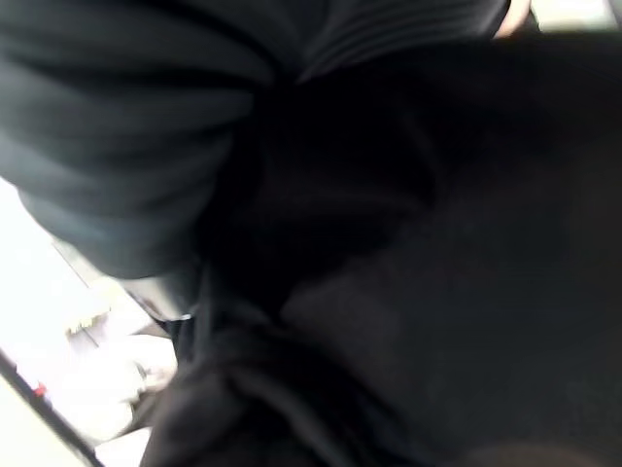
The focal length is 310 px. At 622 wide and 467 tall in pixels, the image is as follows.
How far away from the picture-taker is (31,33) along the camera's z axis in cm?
9.2

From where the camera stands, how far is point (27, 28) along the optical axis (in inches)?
3.54

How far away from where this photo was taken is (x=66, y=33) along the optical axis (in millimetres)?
93

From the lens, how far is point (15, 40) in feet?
0.30
